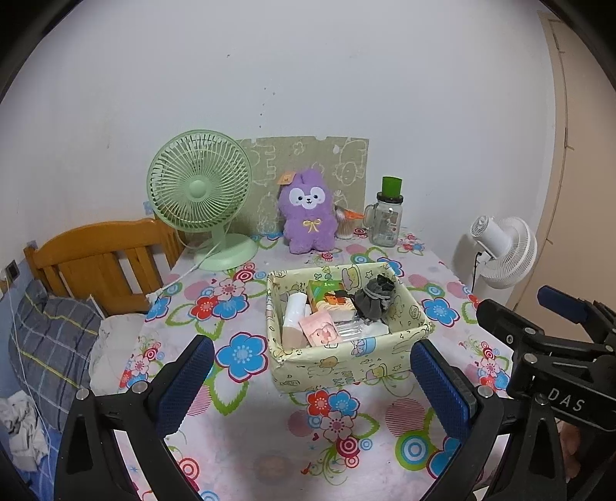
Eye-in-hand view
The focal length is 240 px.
Scanning the image left to right, which of the fluffy purple plush bunny or the green fan would the arm reach last? the fluffy purple plush bunny
At a constant speed, which of the fluffy purple plush bunny or the green fan would the camera reach later if heading straight for it? the fluffy purple plush bunny
If a push sent the fluffy purple plush bunny sliding toward the green fan, which direction would it head from the camera's viewpoint, right or left? left
If the gripper traveled in a straight line from the camera to each object, which trip would be longer, the green fan or the fluffy purple plush bunny? the fluffy purple plush bunny
